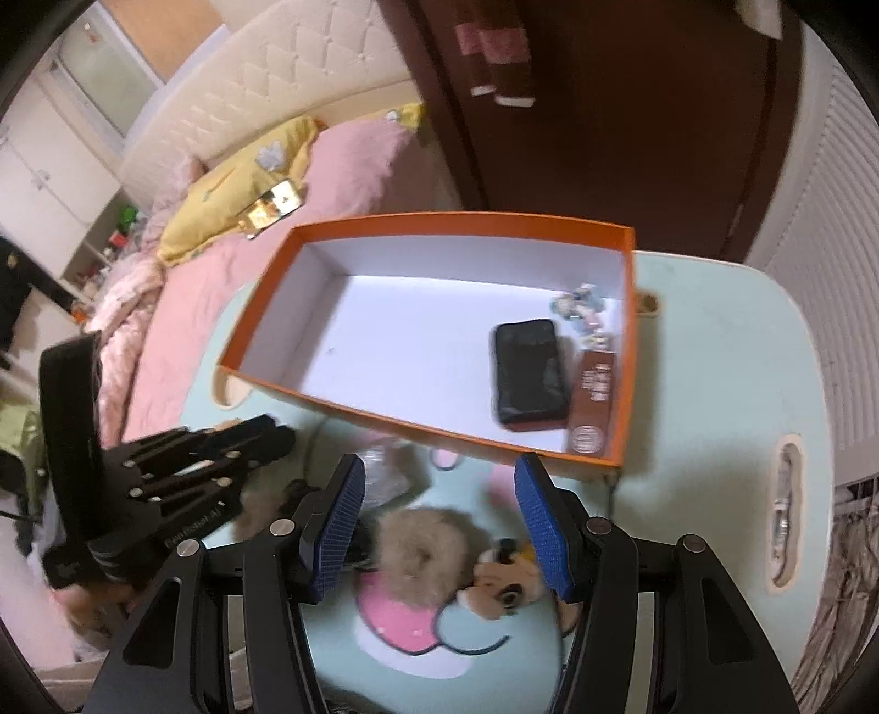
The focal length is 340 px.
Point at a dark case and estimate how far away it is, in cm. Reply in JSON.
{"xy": [529, 378], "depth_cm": 18.5}
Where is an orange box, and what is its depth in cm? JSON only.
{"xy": [367, 321], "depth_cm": 27.1}
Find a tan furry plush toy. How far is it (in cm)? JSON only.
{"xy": [422, 548], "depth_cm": 16.5}
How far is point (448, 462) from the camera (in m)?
0.208
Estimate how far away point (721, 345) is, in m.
0.180
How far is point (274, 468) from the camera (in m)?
0.241
